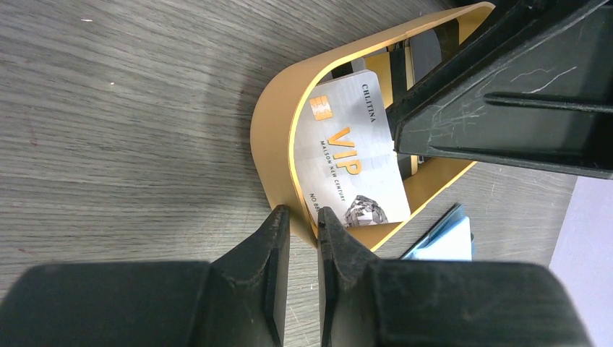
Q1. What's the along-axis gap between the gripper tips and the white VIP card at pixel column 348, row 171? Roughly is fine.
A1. 18 millimeters.

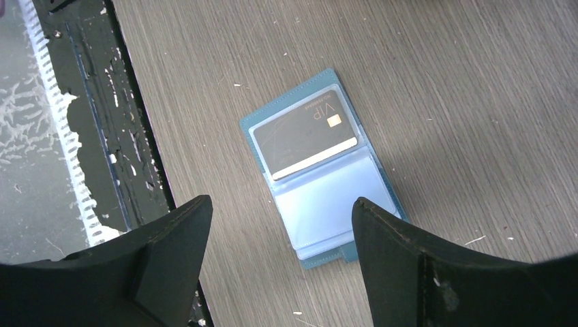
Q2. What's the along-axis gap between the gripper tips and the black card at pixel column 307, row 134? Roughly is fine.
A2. 112 millimeters.

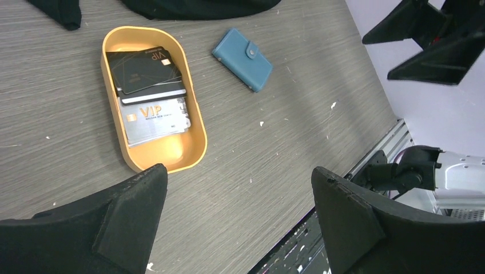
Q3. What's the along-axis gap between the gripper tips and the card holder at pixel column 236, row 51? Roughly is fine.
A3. 304 millimeters.

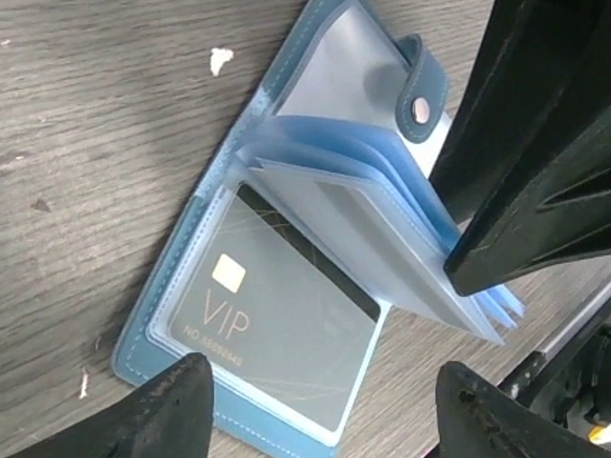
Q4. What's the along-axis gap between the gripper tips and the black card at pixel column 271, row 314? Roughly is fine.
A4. 44 millimeters.

